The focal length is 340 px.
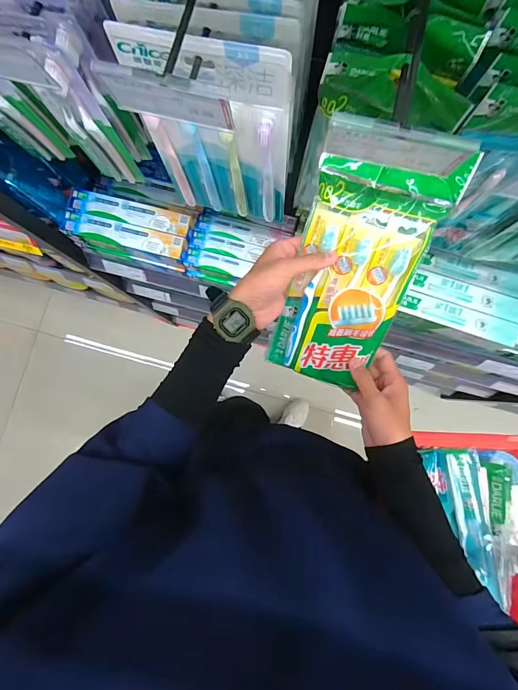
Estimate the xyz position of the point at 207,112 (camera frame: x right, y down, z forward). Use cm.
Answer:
(-4.0, -18.0, 26.5)

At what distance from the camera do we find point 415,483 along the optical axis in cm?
37.1

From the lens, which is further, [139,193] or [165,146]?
[139,193]

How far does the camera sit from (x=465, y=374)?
89.2 centimetres

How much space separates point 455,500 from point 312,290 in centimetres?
40.1

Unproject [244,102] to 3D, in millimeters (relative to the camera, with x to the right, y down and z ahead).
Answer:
(-14, -232, 327)

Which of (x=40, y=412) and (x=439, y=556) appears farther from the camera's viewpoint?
(x=40, y=412)

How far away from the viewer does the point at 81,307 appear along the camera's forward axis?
4.956 ft

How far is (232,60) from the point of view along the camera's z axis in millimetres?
288

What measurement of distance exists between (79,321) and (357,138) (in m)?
1.567

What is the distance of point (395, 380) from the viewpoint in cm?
40.3

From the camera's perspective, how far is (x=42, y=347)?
4.928 feet

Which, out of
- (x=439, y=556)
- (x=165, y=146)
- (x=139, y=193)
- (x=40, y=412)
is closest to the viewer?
(x=439, y=556)

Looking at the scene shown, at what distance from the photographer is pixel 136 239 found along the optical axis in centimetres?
62.4

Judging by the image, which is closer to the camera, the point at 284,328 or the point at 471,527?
the point at 284,328

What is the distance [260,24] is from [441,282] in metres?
0.482

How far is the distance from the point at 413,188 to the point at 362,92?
10.3 centimetres

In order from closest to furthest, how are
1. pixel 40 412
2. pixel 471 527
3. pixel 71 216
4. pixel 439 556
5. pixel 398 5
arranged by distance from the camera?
pixel 398 5 → pixel 439 556 → pixel 471 527 → pixel 71 216 → pixel 40 412

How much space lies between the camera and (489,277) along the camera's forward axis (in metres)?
0.603

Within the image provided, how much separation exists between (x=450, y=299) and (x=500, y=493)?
31.7cm

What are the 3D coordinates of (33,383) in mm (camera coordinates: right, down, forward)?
(-981, 167, 1487)

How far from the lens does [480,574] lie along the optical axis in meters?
0.498

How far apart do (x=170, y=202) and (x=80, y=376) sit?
1193mm
